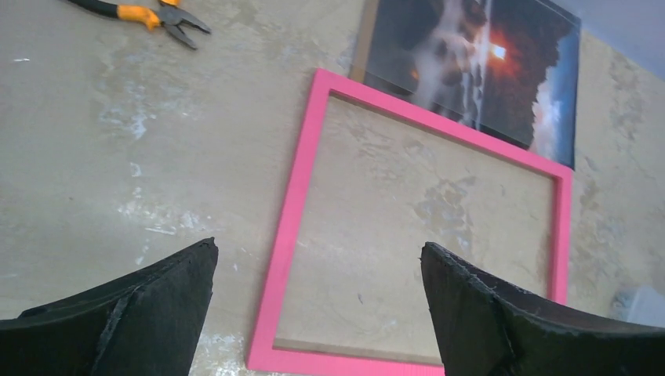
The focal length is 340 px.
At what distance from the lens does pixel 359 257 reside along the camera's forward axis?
402mm

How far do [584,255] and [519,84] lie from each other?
298mm

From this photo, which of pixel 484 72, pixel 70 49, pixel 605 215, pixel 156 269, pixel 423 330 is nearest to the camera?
pixel 156 269

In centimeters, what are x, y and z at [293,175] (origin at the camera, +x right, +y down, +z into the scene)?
(-5.0, -1.8, 38.1)

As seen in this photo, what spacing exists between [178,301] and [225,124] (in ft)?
0.948

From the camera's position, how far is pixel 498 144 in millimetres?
490

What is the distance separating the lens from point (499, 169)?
50.0 cm

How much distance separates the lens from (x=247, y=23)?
39.0 cm

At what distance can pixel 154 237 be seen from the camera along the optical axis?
1.076ft

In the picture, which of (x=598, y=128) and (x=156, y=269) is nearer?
(x=156, y=269)

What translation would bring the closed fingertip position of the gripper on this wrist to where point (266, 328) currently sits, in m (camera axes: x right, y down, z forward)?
(-0.066, 0.117, 0.197)

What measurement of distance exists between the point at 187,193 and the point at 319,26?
0.260m

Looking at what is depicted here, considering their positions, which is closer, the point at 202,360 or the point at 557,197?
the point at 202,360

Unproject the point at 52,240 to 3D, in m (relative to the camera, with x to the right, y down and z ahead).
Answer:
(-0.256, 0.045, 0.299)

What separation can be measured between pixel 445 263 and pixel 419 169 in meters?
0.343

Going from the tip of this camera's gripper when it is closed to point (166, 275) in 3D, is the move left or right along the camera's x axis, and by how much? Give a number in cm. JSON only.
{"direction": "left", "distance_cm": 4.3}

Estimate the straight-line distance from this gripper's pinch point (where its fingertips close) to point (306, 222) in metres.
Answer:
0.238

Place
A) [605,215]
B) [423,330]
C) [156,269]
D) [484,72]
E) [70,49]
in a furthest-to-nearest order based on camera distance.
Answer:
[605,215], [484,72], [423,330], [70,49], [156,269]

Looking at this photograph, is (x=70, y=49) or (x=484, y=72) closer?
(x=70, y=49)

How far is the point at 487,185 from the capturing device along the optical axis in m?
0.487

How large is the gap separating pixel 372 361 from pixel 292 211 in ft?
0.640

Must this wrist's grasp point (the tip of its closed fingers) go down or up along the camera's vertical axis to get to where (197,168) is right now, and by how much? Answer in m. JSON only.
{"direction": "up", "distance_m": 0.048}

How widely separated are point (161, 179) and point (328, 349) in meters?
0.255

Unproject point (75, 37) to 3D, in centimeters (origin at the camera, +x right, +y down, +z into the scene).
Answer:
(-25.7, -15.0, 32.6)

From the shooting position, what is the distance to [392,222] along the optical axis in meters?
0.424

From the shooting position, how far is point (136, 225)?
324mm

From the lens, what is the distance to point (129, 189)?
32.6 cm
